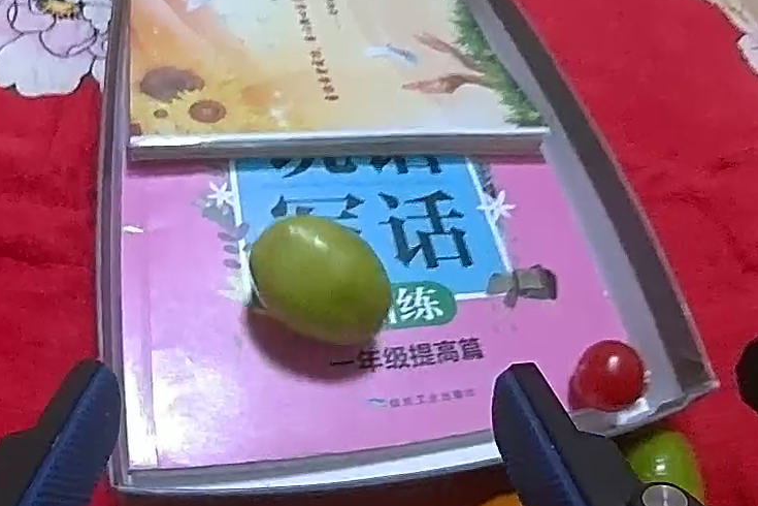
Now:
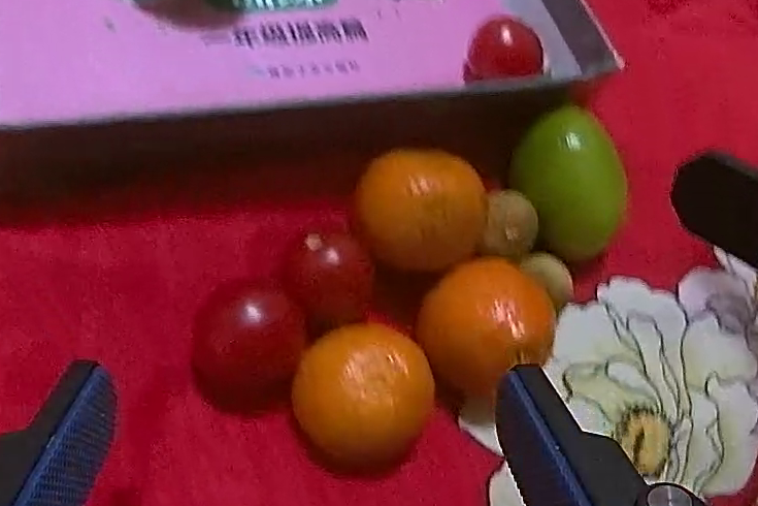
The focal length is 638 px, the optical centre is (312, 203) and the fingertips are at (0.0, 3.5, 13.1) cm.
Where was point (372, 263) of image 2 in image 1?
out of view
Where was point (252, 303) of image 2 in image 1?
out of view
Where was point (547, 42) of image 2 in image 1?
[649, 364]
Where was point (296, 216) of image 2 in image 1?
out of view
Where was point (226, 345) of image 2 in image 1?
out of view
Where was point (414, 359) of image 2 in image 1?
out of view
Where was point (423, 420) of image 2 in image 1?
out of view
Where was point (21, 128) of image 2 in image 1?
[160, 489]
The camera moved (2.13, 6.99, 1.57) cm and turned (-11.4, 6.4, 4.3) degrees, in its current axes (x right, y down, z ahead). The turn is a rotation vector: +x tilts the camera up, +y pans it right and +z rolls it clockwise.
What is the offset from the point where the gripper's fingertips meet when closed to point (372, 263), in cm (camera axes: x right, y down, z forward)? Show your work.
In image 1: out of view, so can't triangulate
Depth ≈ 18.7 cm
Right of the camera = (x − centre x) × depth ÷ focal length = (372 − 312) × 18.7 ÷ 638 = 1.8 cm
Down from the camera = (y − centre y) × depth ÷ focal length = (263 − 203) × 18.7 ÷ 638 = 1.8 cm
From the fingertips = (right, down, depth) − fingertips = (1.8, 1.8, 18.7) − (0.0, 3.5, 13.1) = (1.8, -1.7, 5.6) cm
Between the fingers? no
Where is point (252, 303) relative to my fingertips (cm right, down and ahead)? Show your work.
In image 1: out of view, so can't triangulate
Depth ≈ 16.5 cm
Right of the camera = (x − centre x) × depth ÷ focal length = (252 − 312) × 16.5 ÷ 638 = -1.6 cm
Down from the camera = (y − centre y) × depth ÷ focal length = (303 − 203) × 16.5 ÷ 638 = 2.6 cm
From the fingertips = (right, down, depth) − fingertips = (-1.6, 2.6, 16.5) − (0.0, 3.5, 13.1) = (-1.6, -0.9, 3.4) cm
Between the fingers? no
